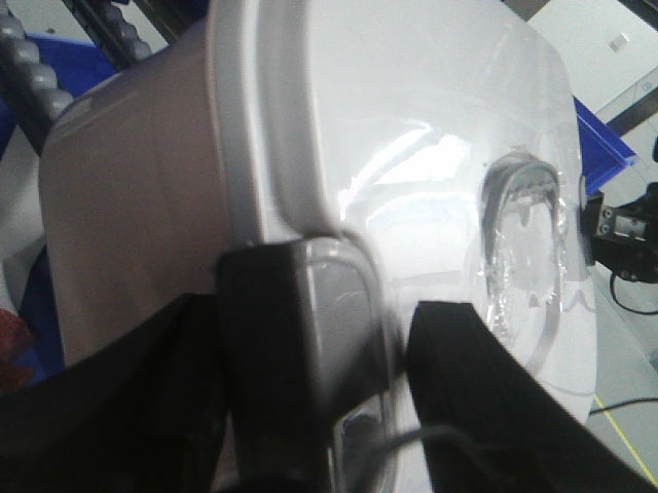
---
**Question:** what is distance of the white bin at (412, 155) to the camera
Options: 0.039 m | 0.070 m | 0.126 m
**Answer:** 0.126 m

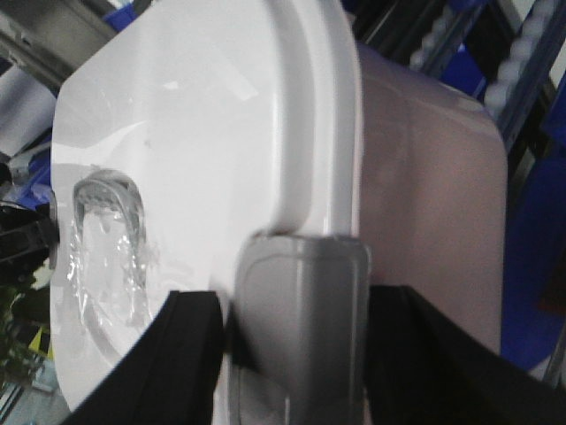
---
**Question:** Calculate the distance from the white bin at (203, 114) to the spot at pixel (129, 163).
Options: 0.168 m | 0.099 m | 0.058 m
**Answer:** 0.058 m

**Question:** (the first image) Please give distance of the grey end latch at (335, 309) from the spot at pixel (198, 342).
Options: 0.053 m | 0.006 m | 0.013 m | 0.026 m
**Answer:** 0.026 m

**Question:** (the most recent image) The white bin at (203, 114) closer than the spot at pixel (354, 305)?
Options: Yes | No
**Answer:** No

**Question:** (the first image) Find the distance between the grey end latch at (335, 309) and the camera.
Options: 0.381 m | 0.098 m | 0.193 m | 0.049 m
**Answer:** 0.098 m

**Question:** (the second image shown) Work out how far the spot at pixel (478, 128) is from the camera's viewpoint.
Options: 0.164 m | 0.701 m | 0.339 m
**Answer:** 0.164 m

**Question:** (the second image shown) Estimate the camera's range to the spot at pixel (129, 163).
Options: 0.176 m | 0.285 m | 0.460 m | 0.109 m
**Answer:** 0.176 m

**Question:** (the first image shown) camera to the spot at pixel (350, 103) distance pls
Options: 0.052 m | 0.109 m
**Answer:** 0.109 m

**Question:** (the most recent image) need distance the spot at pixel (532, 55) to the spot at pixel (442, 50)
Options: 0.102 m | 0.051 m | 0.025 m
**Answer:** 0.102 m

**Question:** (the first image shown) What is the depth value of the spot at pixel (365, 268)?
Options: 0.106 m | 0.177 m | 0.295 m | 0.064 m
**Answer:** 0.106 m

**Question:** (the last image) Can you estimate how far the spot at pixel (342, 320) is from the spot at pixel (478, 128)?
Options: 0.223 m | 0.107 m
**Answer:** 0.107 m

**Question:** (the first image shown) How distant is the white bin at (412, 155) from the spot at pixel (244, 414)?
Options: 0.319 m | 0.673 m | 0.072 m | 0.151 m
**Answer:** 0.072 m

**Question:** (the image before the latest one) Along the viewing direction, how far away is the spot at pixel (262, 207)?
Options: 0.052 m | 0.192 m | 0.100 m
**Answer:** 0.100 m

